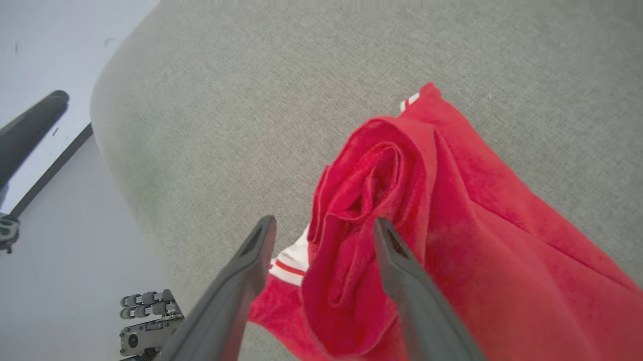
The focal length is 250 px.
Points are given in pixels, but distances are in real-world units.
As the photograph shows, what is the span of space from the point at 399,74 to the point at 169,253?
0.841 ft

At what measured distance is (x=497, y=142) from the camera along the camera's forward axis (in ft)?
0.508

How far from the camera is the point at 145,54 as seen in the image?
0.303 meters

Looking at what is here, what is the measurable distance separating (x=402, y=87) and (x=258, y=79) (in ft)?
0.413

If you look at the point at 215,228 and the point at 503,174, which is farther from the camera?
the point at 215,228

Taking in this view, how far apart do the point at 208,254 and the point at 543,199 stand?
24.3cm

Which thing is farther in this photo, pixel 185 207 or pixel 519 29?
pixel 185 207

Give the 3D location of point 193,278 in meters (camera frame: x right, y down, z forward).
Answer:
(-0.113, 0.087, 0.216)

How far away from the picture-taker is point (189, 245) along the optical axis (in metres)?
0.222

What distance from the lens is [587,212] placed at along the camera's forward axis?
133 millimetres

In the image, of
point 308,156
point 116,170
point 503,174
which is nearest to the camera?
point 503,174

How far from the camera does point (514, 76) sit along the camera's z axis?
164 millimetres

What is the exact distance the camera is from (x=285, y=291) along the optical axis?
0.156m

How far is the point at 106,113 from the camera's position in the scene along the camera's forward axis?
0.313m

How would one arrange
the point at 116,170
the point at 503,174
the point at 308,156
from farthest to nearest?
the point at 116,170 → the point at 308,156 → the point at 503,174

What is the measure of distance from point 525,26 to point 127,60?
43.3 cm

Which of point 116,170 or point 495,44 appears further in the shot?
point 116,170

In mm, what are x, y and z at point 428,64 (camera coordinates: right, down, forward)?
(79, -85, 182)

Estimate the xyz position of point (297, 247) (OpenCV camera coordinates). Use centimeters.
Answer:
(-1.6, 4.5, 16.3)

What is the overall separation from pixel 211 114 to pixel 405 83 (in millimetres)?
176

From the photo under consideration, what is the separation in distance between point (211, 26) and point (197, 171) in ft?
0.553

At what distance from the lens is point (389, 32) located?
0.197 m

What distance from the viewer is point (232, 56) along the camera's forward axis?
243 mm
